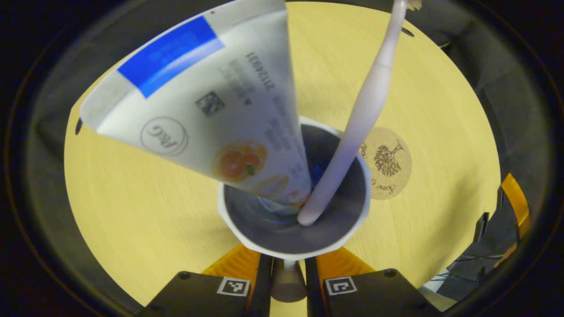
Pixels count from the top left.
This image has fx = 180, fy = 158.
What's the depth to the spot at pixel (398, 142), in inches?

approximately 8 inches

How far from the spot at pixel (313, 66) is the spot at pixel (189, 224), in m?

approximately 0.28 metres

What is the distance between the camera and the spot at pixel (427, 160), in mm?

approximately 190 millimetres

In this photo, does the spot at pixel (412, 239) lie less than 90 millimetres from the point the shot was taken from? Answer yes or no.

no

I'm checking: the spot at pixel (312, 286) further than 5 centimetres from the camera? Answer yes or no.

yes

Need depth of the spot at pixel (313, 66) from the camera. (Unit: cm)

approximately 20 centimetres

